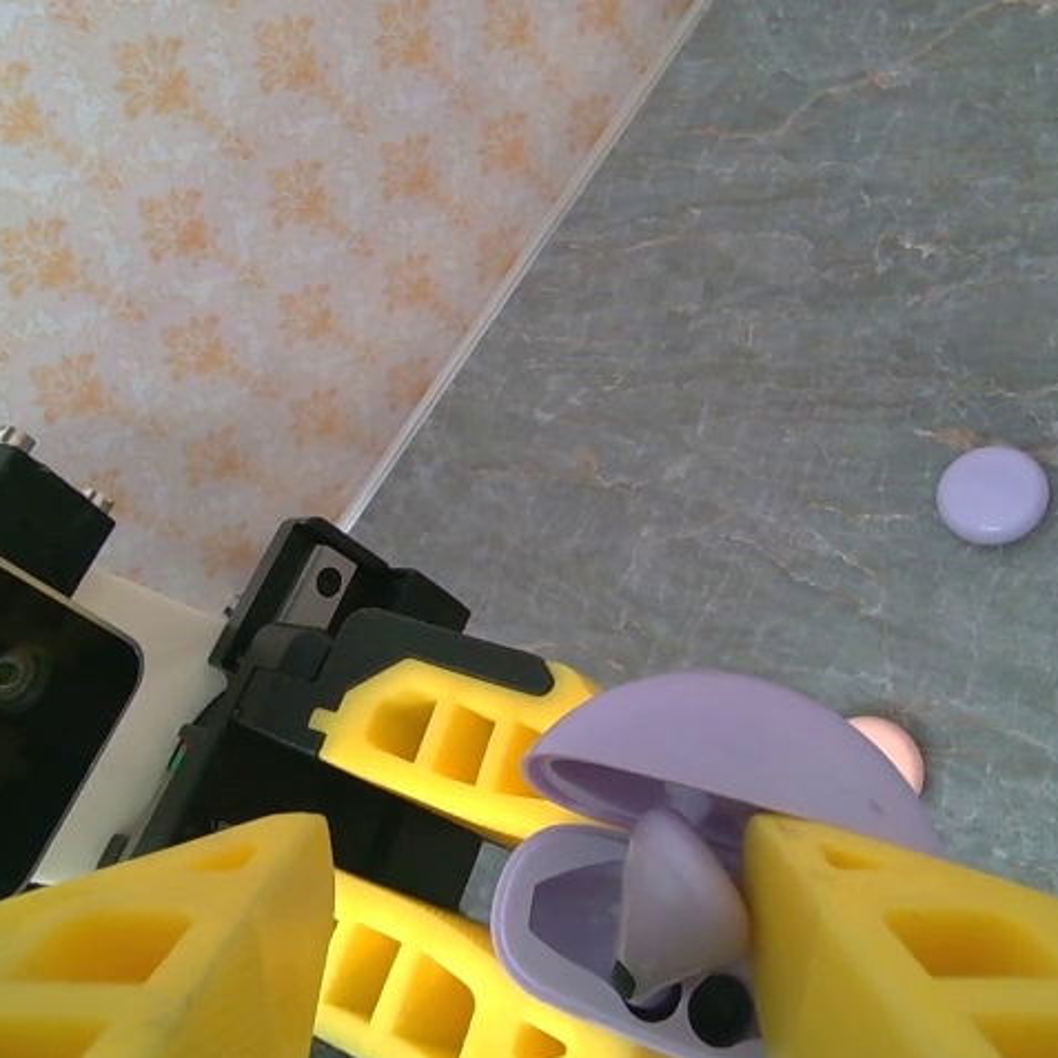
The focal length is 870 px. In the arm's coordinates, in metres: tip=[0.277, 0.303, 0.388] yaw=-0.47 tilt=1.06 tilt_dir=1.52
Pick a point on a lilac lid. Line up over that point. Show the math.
Lilac lid: at (724, 755)
Spot straight below the gripper: (594, 860)
Offset right in the image: about 0.020 m
Offset up in the image: about 0.010 m
Image right, in the arm's axes = (cos(yaw), sin(yaw)) = (cos(-0.47), sin(-0.47)) = (0.892, -0.453)
Image up, in the arm's axes = (-sin(yaw), cos(yaw)) = (0.453, 0.892)
Move = offset right * image right + offset up * image up = 0.020 * (0.892, -0.453) + 0.010 * (0.453, 0.892) = (0.022, 0.000) m
New position = tip + move = (0.277, 0.303) + (0.022, 0.000) = (0.299, 0.303) m
Distance to move = sqrt(0.022^2 + 0.000^2) = 0.022 m
Lined up to begin with (within 0.02 m)? 0.022 >= 0.02, so no
